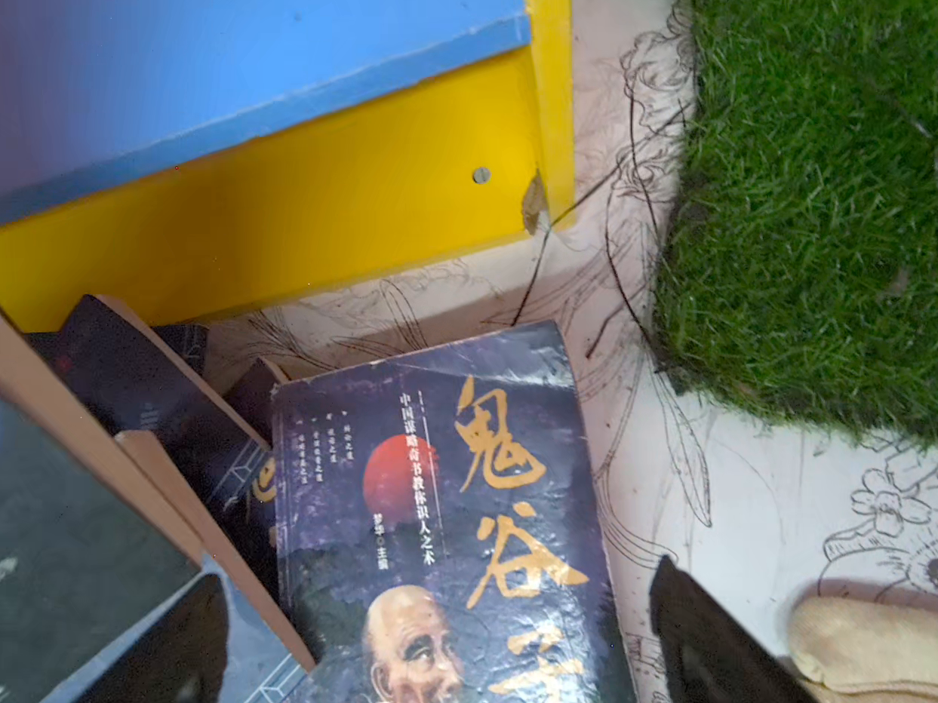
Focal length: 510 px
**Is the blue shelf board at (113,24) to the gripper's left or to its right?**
To center on the blue shelf board at (113,24), the arm must translate left.

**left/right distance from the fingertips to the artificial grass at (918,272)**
To be in line with the artificial grass at (918,272), the fingertips should slide 19.3 cm right.

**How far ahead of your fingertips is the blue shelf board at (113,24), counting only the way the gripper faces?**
Moving straight along its axis, the tool tip reaches the level of the blue shelf board at (113,24) after 14.3 cm.

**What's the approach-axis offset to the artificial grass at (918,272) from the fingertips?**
Measured along the approach axis, the fingertips are short of the artificial grass at (918,272) by 13.2 cm.

